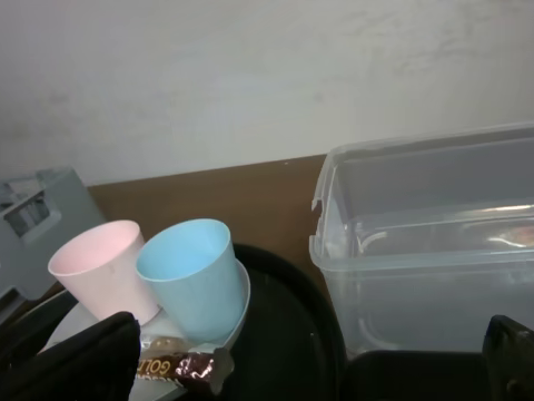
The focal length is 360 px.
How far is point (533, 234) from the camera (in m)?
0.35
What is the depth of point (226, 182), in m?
0.60
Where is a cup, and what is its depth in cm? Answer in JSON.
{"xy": [209, 296], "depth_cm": 26.6}
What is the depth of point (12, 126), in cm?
67.3
